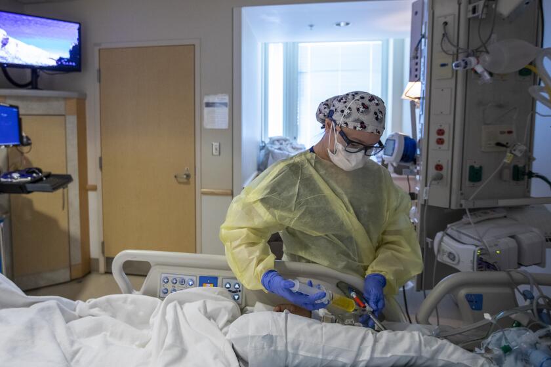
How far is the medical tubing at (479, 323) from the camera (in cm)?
116.0
